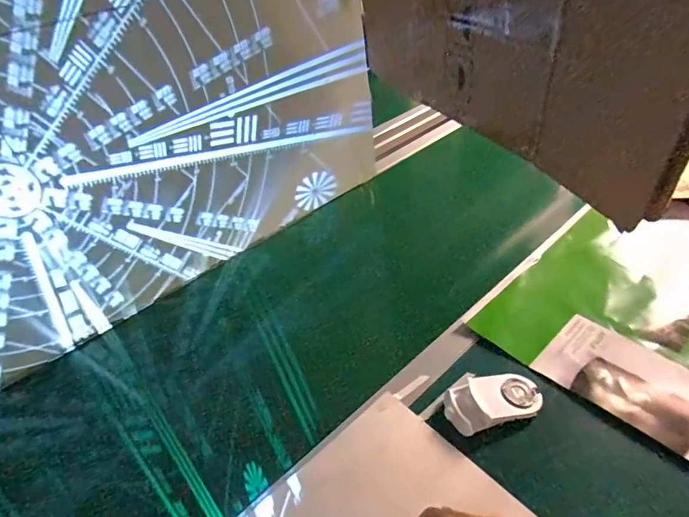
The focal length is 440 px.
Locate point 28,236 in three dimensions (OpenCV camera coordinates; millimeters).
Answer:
(-437, -31, 610)

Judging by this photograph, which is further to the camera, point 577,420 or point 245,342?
point 245,342

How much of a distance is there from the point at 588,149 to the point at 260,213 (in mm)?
562

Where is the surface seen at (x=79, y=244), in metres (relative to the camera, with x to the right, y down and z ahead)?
(-0.393, -0.021, 0.656)

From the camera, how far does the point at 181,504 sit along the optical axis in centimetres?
48.5

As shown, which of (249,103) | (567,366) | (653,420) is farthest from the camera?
(249,103)

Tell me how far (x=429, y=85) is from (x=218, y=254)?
469mm

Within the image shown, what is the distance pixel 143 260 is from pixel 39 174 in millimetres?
197

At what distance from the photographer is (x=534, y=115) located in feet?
1.767

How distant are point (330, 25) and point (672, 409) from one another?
0.763 m

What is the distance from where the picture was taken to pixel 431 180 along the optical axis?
98.2 centimetres

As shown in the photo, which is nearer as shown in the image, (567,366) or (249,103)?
(567,366)

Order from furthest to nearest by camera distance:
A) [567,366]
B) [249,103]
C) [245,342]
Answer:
[245,342] → [249,103] → [567,366]

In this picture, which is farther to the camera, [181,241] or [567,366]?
[181,241]

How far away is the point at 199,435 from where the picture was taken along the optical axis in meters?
0.551

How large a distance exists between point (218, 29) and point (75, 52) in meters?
0.203

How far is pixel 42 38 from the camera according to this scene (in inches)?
21.36

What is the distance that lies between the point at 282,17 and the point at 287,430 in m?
0.647

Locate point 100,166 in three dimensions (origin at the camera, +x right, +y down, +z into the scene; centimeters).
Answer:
(-34.9, -13.2, 63.3)

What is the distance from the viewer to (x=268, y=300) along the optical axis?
3.031ft

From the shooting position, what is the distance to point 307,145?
84.4 cm

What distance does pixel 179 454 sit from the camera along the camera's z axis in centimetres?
53.1

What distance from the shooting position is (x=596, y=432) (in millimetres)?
501
